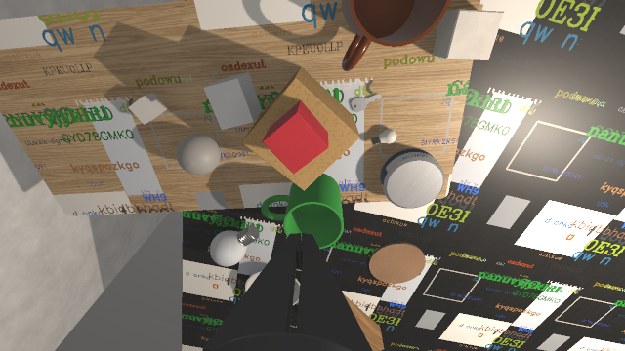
required lateral move for the box at (320, 112): right
sideways alignment to the block at (233, 100): left 9.0 cm
point (381, 291) L/R of the gripper: right
the bulb at (385, 137) lateral side relative to the gripper: right
alignment offset from the gripper's centerline to the key: right 6.9 cm, then up 4.0 cm
fingers-to-box at (320, 112) vertical offset, tool frame: up 4.6 cm
offset from gripper axis to the block at (297, 137): left 1.0 cm, then up 3.3 cm
